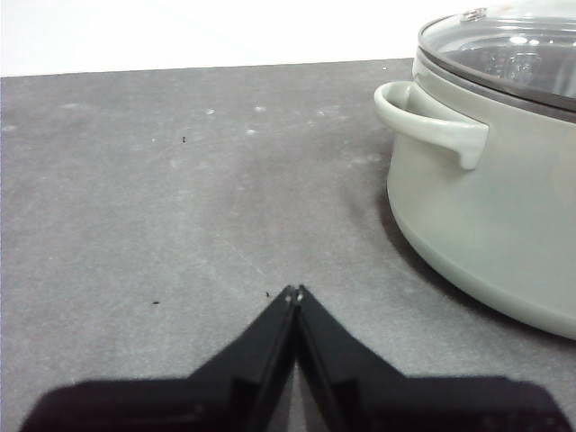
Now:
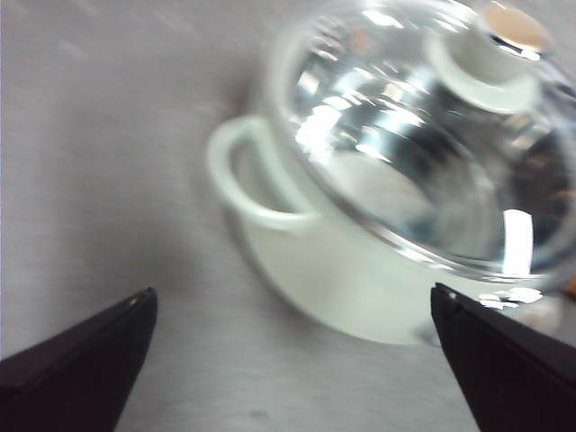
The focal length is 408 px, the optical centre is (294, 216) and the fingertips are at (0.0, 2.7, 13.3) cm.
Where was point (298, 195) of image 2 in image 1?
[464, 118]
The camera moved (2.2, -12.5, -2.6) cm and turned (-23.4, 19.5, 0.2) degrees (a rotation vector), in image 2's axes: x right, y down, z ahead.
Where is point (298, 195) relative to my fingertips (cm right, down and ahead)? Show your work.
Match in image 1: (464, 118)
Lens distortion: small
Corrected for the turn = (464, 118) rotated by (23.4, -19.5, -0.2) degrees = (332, -73)
Disparity in y = -73 - 195 = -268 px
Pixels from centre = -73 - 216 = -289 px
Depth = (focal length * move down - pixels from centre * move ahead) / disparity = (408 * (-12.5) - (-289) * (-2.6)) / (-268) = (-5100 - 751.4) / (-268) = -5851.4 / (-268) = 21.8 cm
Right of the camera = (x - centre x) * depth / focal length = (298 - 294) * 21.8 / 408 = 0.2 cm
Down from the camera = (y - centre y) * depth / focal length = (195 - 216) * 21.8 / 408 = -1.1 cm
Offset = (right, down, depth) - fingertips = (0.2, -1.1, 21.8) - (0.0, 2.7, 13.3) = (0.2, -3.8, 8.5) cm
Would closing now pinch that exact spot? no
